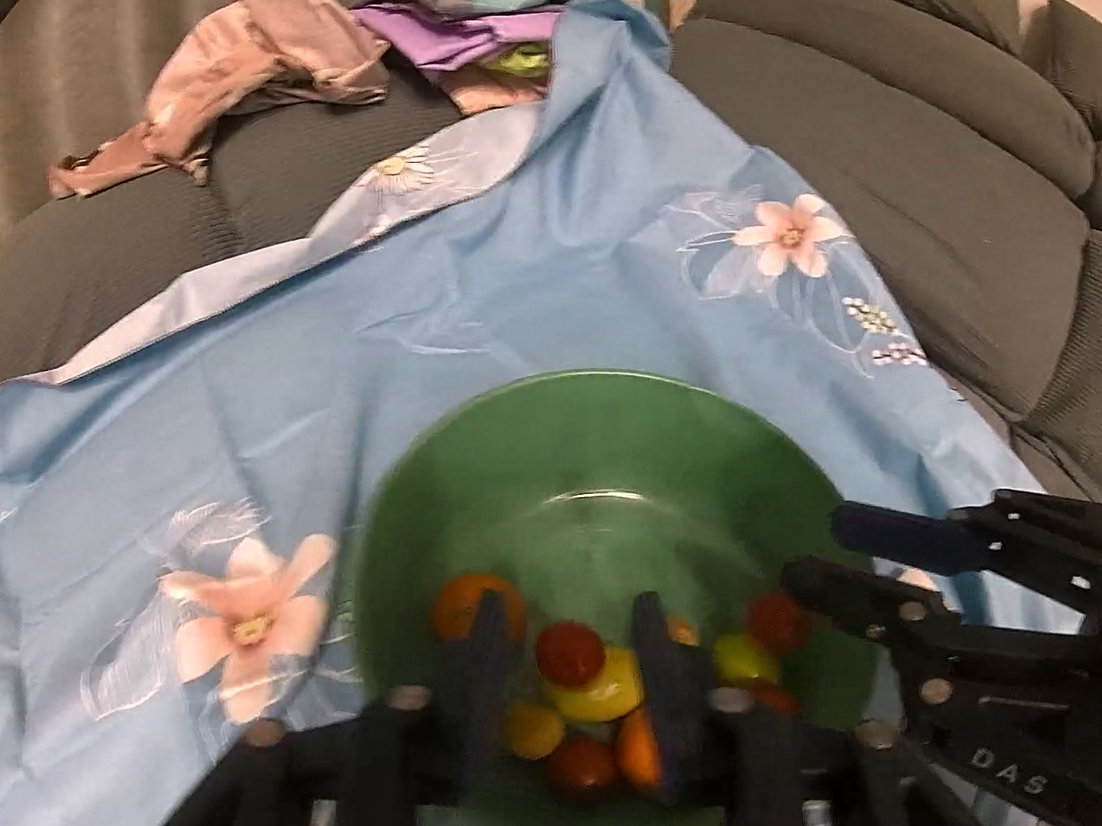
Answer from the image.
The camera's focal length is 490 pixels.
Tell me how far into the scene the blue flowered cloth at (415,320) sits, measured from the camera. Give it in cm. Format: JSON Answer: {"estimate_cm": 33.9}
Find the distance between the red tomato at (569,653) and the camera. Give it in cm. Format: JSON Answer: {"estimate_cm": 18.3}
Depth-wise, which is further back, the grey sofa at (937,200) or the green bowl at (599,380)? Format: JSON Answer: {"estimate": "grey sofa"}
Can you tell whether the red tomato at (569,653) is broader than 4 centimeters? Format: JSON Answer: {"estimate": false}
